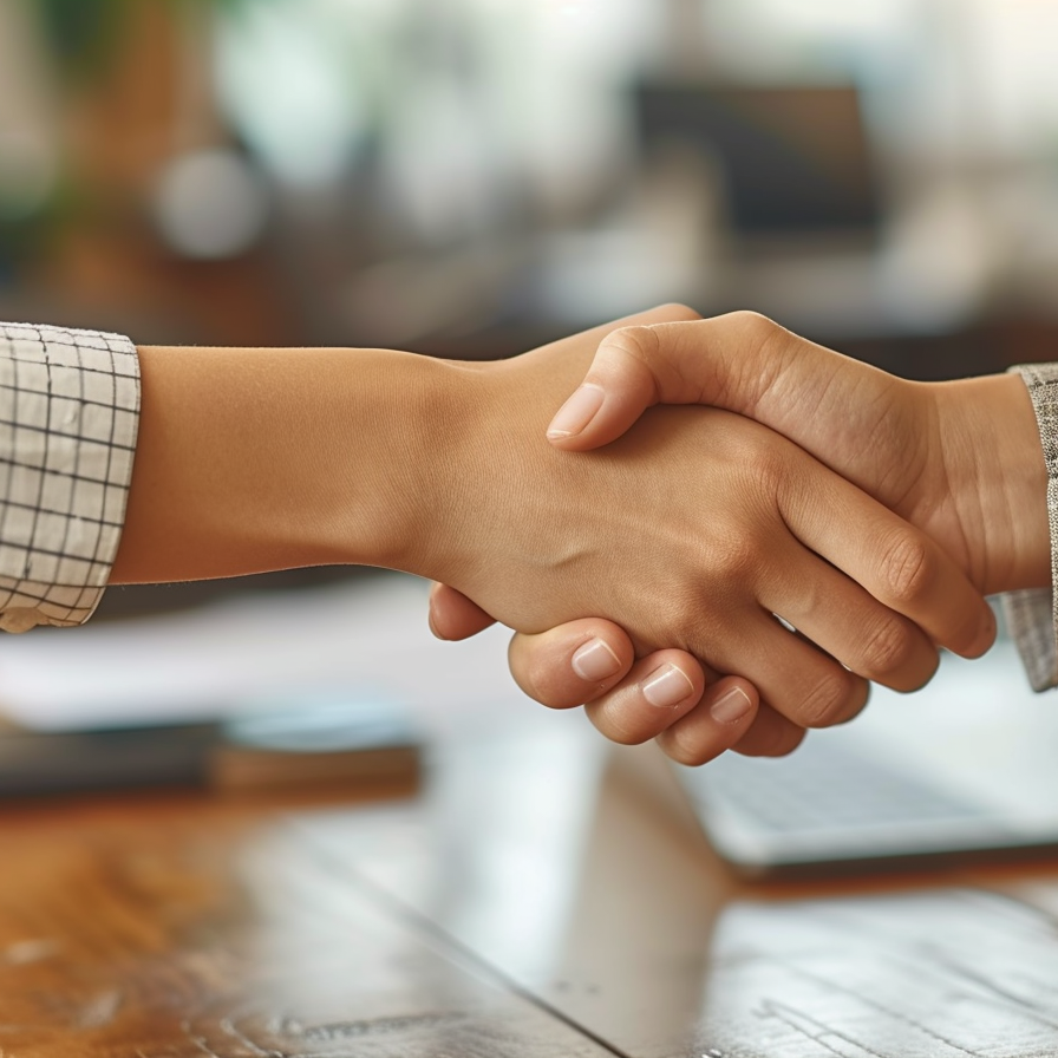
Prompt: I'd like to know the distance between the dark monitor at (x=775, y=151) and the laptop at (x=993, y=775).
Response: They're about 274.4 cm apart.

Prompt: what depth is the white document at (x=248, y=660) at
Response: Approximately 143.9 cm.

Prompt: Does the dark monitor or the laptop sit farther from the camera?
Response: The dark monitor, it's more distant.

